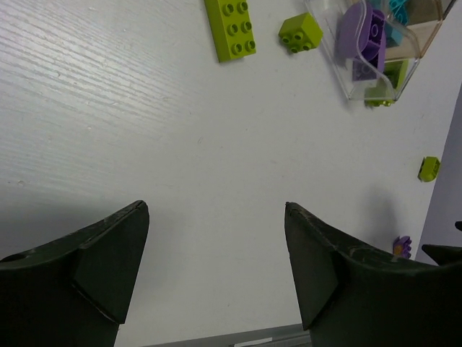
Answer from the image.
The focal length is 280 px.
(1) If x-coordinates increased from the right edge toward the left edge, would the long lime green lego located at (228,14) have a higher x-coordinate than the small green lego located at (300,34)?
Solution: yes
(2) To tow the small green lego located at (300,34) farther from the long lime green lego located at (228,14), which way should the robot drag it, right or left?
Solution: right
